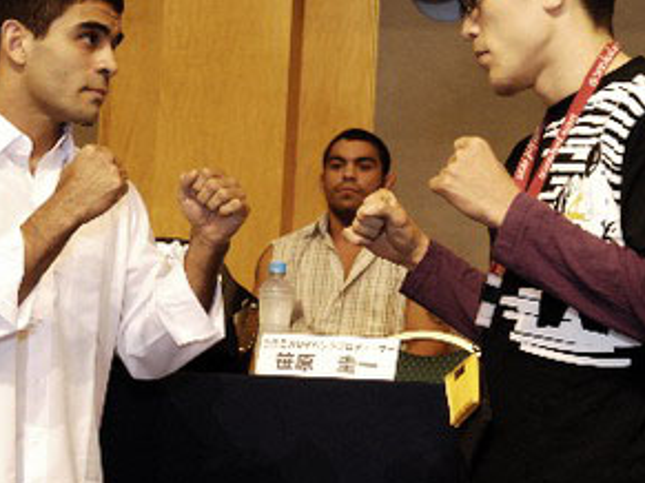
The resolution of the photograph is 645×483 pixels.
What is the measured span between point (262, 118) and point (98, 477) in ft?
11.9

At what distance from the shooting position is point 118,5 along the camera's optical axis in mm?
2448

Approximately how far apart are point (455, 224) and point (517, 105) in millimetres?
502

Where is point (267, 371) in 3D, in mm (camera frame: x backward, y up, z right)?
(-2887, -240, -103)

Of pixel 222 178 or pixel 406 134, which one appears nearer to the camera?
pixel 222 178

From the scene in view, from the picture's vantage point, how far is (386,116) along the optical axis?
19.4ft

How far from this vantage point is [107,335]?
2342 mm

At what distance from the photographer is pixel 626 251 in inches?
71.2

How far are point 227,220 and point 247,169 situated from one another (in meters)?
3.47

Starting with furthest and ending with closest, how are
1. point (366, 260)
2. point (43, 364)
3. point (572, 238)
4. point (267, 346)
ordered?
point (366, 260), point (267, 346), point (43, 364), point (572, 238)

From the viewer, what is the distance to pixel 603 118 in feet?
6.17

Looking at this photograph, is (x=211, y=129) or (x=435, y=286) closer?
(x=435, y=286)

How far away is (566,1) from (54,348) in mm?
851

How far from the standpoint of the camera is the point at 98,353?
2311 millimetres

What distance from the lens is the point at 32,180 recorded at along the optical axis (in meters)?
2.30

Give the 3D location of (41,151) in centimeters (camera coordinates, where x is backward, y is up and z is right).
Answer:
(-236, 14, -43)

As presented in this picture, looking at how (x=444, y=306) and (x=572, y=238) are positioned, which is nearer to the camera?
(x=572, y=238)

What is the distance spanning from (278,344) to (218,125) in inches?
117

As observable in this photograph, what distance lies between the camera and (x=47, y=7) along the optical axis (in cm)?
237

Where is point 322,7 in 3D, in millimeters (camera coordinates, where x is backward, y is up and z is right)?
(-5945, 901, 1)

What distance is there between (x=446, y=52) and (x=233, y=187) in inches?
143

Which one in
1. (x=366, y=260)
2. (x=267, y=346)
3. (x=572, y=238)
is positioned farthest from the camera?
(x=366, y=260)

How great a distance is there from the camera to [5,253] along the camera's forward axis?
202 centimetres
